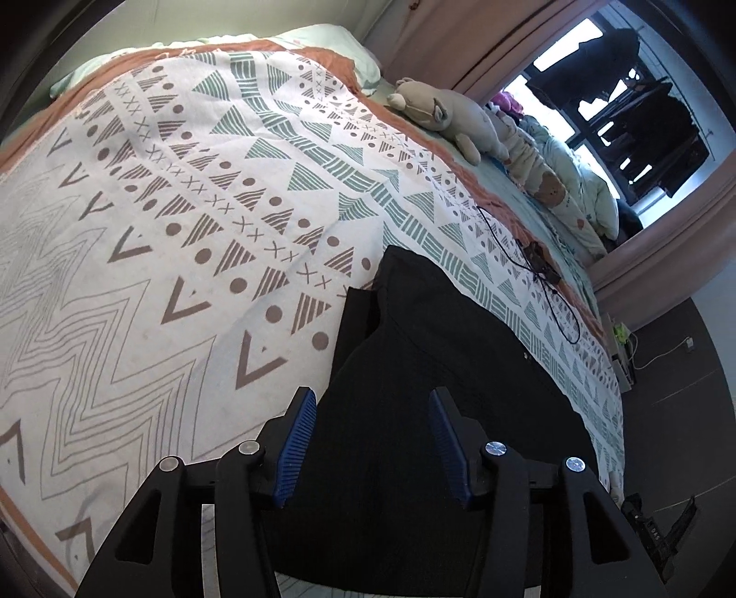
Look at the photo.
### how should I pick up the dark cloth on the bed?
Pinch a fold and lift gently

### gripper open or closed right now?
Open, fingers apart

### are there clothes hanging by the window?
Yes, dark ones

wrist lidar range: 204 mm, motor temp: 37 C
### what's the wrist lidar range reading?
The wrist lidar range reads 204 mm.

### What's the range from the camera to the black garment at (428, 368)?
27.6 cm.

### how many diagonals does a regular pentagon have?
A regular pentagon has five diagonals.

